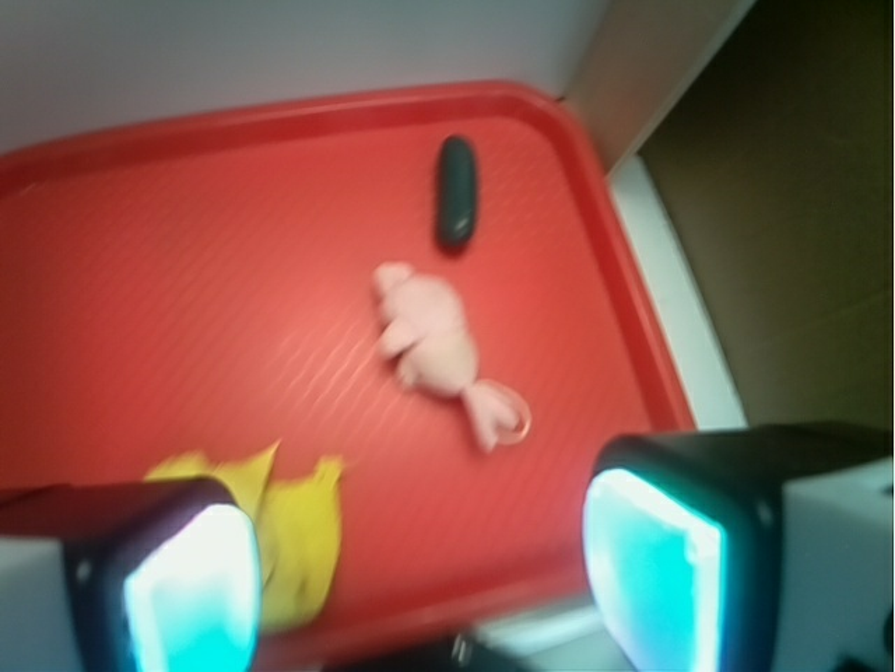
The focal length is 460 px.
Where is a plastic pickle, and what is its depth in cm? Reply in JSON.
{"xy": [456, 189], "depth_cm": 26.6}
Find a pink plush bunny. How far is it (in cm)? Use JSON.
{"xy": [432, 345], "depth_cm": 23.2}
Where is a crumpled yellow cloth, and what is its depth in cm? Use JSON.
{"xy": [287, 538], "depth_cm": 21.4}
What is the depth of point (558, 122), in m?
0.295
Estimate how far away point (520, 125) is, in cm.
30.7
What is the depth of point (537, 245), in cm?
28.4
